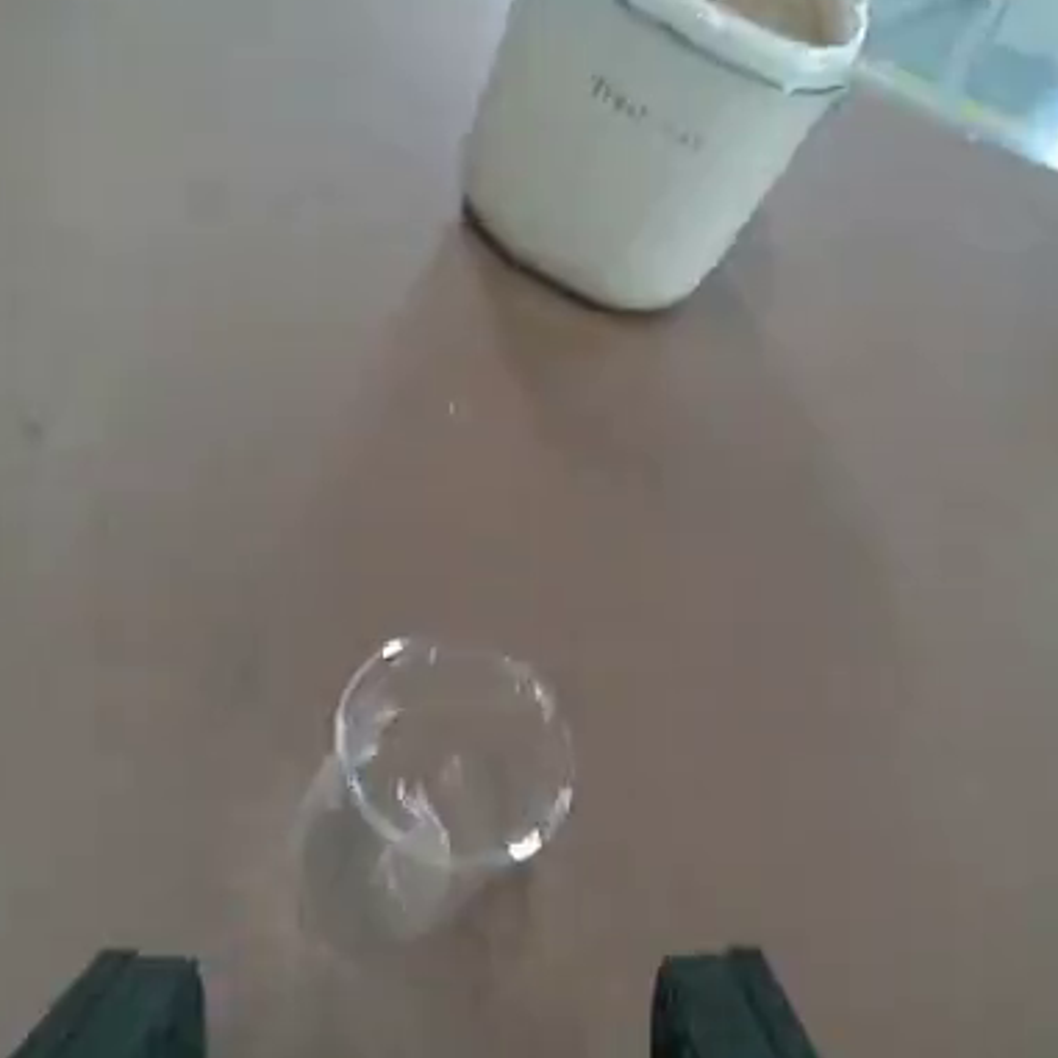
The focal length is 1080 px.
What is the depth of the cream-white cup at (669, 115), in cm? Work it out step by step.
Physical size ≈ 12.6 cm
Edges: (496, 58), (793, 157)
Size in the image = √((793 − 496)² + (157 − 58)²) = 313 px
Distance from the camera = focal length × physical size / size in the image = 1080 × 12.6 / 313 = 43.5 cm
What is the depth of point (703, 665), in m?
0.394
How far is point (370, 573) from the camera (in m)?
0.361
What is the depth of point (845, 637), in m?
0.429
